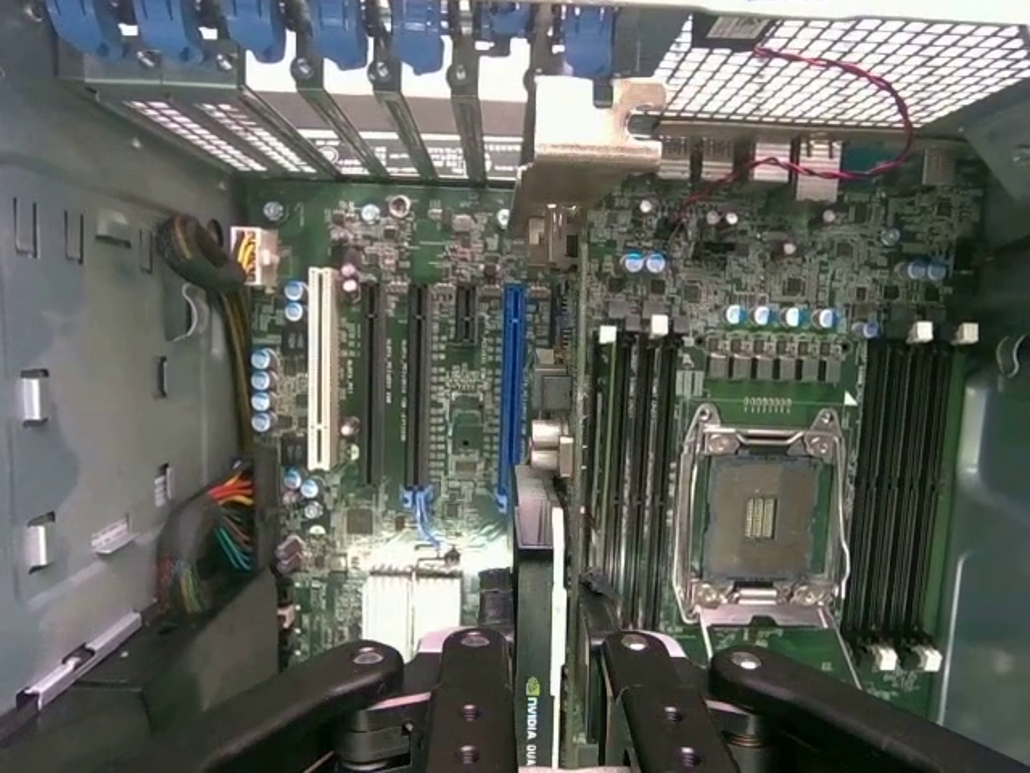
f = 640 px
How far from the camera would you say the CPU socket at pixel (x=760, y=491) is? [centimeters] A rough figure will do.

~29 centimeters

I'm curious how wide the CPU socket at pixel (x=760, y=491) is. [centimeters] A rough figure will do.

~8 centimeters

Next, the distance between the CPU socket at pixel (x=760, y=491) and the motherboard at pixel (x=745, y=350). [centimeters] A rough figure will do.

~6 centimeters

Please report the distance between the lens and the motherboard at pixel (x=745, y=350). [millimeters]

~283 millimeters

